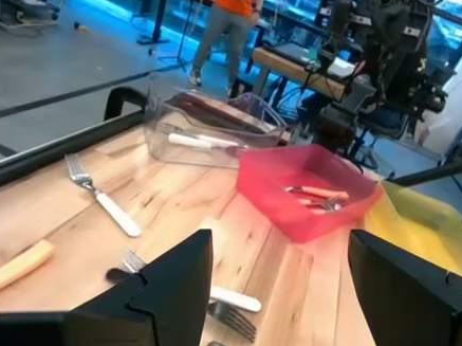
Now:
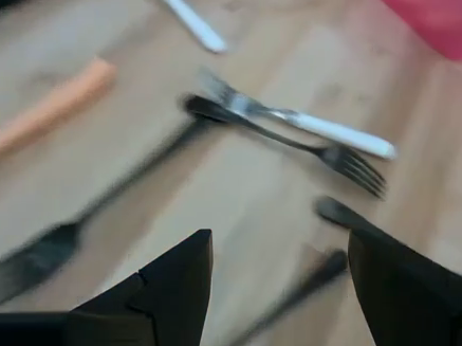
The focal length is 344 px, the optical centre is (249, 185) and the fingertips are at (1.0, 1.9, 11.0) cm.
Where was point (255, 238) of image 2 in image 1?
out of view
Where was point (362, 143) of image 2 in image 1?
[238, 302]
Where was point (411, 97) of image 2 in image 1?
[272, 268]
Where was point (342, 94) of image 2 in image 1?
[224, 266]
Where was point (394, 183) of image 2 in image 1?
[261, 330]
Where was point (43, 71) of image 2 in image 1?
out of view
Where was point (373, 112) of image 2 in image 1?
[246, 279]
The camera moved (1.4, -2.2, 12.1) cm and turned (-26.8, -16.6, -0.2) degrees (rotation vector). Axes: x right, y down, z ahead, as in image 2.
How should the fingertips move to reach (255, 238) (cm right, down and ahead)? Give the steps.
Same point in image 1: out of view, so can't triangulate
Depth by eye ≈ 22.4 cm
Right of the camera = (x - centre x) * depth / focal length = (255 - 249) * 22.4 / 344 = 0.4 cm
Down from the camera = (y - centre y) * depth / focal length = (238 - 185) * 22.4 / 344 = 3.5 cm
From the fingertips = (right, down, depth) - fingertips = (0.4, 3.5, 22.4) - (1.0, 1.9, 11.0) = (-0.6, 1.6, 11.4) cm
Between the fingers? no
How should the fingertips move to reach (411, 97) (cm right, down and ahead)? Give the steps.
Same point in image 1: (272, 268)
Lens distortion: small, but the parallax is too slight for a reliable depth
Depth by eye ≈ 31.4 cm
Right of the camera = (x - centre x) * depth / focal length = (411 - 249) * 31.4 / 344 = 14.8 cm
Down from the camera = (y - centre y) * depth / focal length = (97 - 185) * 31.4 / 344 = -8.0 cm
From the fingertips = (right, down, depth) - fingertips = (14.8, -8.0, 31.4) - (1.0, 1.9, 11.0) = (13.8, -9.9, 20.4) cm
Between the fingers? no
